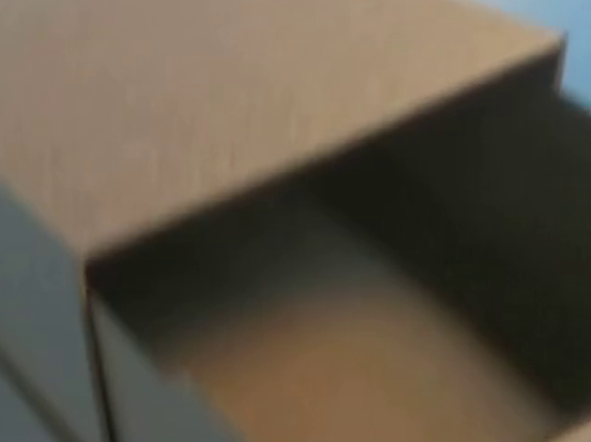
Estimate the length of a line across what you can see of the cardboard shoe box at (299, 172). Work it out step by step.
True span ~ 29.6 cm
Opposite edges: (41, 401), (483, 9)
Span in pixels = sqrt((483 - 41)**2 + (401 - 9)**2) = 591 px
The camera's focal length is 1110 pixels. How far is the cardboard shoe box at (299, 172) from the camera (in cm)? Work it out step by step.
Distance from the camera = focal length * true span / span in pixels = 1110 * 29.6 / 591 = 55.6 cm
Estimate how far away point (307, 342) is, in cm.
59.3
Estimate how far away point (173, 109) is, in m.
0.513
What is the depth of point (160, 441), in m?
0.455
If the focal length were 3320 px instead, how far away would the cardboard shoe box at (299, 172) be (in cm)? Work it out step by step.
Distance from the camera = focal length * true span / span in pixels = 3320 * 29.6 / 591 = 166.3 cm
